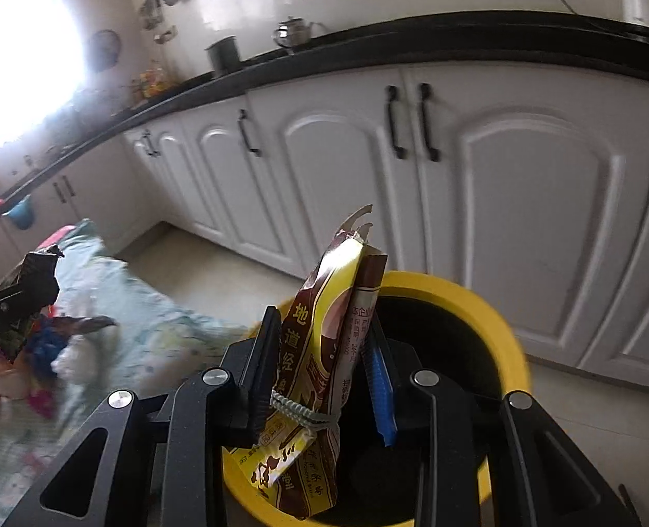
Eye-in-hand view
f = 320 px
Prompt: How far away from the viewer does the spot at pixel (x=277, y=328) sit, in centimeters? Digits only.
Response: 11

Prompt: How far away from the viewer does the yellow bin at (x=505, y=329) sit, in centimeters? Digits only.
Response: 24

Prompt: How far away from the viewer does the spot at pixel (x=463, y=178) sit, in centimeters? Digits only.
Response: 47

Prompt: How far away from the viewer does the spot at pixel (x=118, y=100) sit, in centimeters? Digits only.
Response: 162

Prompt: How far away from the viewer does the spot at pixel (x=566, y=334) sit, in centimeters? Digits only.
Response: 50

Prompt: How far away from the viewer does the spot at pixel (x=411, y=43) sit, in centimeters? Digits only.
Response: 35

